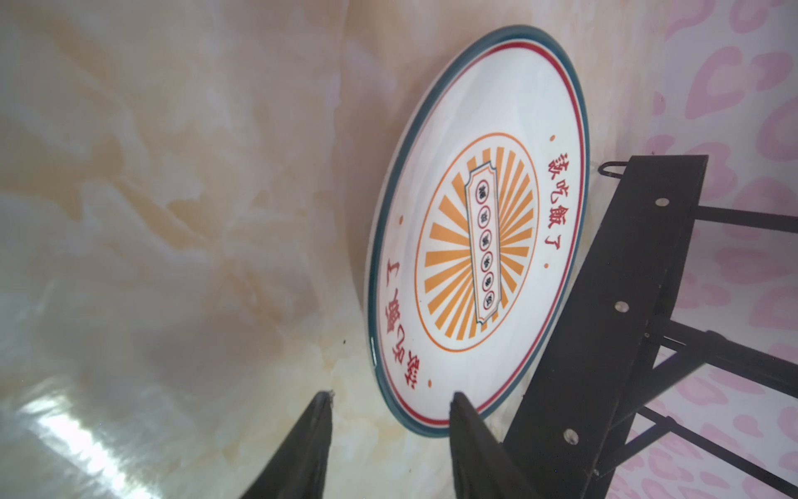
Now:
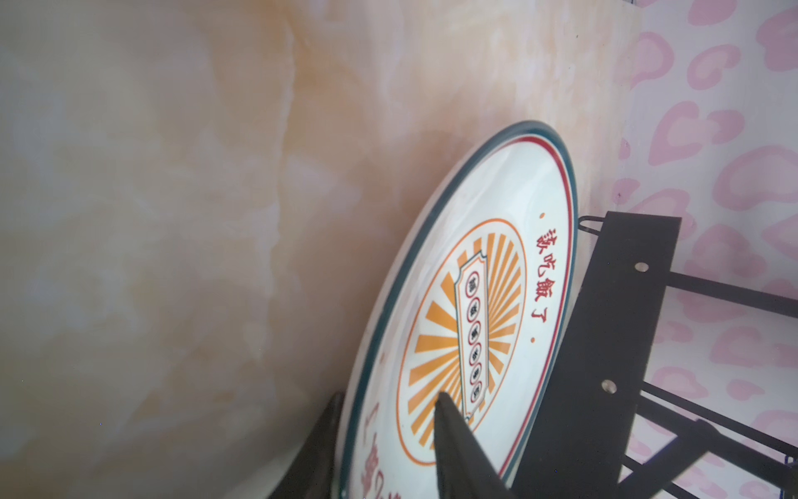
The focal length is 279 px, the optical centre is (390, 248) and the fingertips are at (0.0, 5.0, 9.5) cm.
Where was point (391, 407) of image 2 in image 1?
[410, 276]
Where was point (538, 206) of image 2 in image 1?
[548, 128]
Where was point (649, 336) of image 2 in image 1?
[670, 267]
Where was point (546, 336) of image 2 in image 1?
[559, 264]
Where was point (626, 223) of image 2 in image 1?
[649, 164]
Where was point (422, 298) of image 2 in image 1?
[434, 188]
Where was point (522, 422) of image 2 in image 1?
[533, 341]
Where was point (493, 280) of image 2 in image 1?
[503, 194]
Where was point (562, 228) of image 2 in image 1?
[574, 153]
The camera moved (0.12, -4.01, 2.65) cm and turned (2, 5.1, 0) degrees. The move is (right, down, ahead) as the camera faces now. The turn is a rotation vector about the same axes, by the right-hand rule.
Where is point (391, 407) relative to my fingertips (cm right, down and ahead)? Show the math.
In image 1: (410, 276)
Lens distortion: small
Without the rotation = (410, 276) rotated by (-2, -5.1, 0) degrees = (385, 286)
Disparity in y = 286 − 407 = -121 px
Pixels from centre = 286 − 248 = 38 px
Depth = (focal length × move down − pixels from centre × move ahead) ÷ disparity = (279 × (-4.01) − 38 × 2.65) ÷ (-121) = (-1118.79 − 100.7) ÷ (-121) = -1219.49 ÷ (-121) = 10.1 cm
Right of the camera ≈ 0.1 cm
Down from the camera ≈ 5.4 cm
Offset = (right, down, depth) − fingertips = (0.1, 5.4, 10.1) − (0.0, 5.0, 9.5) = (0.1, 0.4, 0.6) cm
Would closing now pinch that exact spot? yes
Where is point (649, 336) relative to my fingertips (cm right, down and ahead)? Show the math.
In image 1: (670, 267)
Lens distortion: small
Without the rotation = (670, 267) rotated by (-2, -5.1, 0) degrees = (625, 275)
Disparity in y = 275 − 336 = -61 px
Pixels from centre = 275 − 248 = 27 px
Depth = (focal length × move down − pixels from centre × move ahead) ÷ disparity = (279 × (-4.01) − 27 × 2.65) ÷ (-61) = (-1118.79 − 71.55) ÷ (-61) = -1190.34 ÷ (-61) = 19.5 cm
Right of the camera ≈ 18.2 cm
Down from the camera ≈ 5.8 cm
Offset = (right, down, depth) − fingertips = (18.2, 5.8, 19.5) − (0.0, 5.0, 9.5) = (18.2, 0.8, 10.0) cm
Would closing now pinch that exact spot? no
